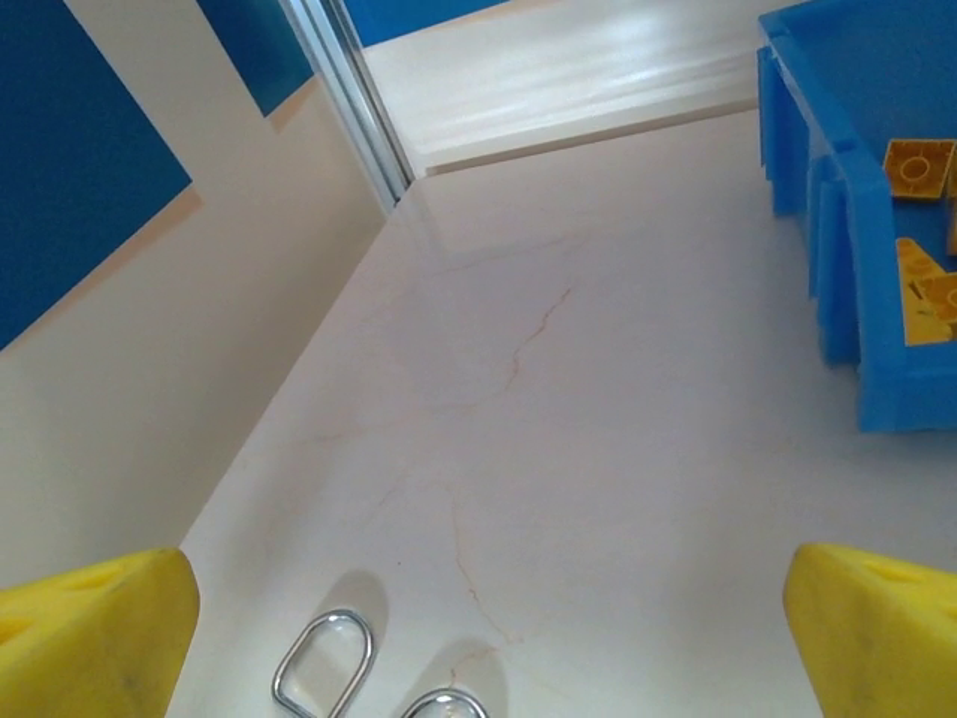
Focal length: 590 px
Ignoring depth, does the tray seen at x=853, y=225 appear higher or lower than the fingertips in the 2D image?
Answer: higher
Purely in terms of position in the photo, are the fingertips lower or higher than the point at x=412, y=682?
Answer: higher
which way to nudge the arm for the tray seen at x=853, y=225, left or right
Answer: right
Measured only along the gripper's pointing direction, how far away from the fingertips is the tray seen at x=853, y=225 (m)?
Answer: 0.135m
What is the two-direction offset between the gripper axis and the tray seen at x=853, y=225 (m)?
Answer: 0.128m right, then 0.026m up
